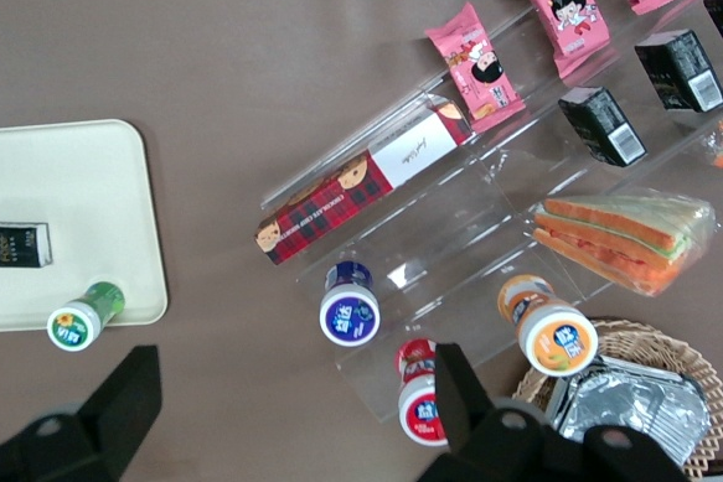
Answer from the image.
Euclidean distance to the sandwich from fingertips - 11.7 inches
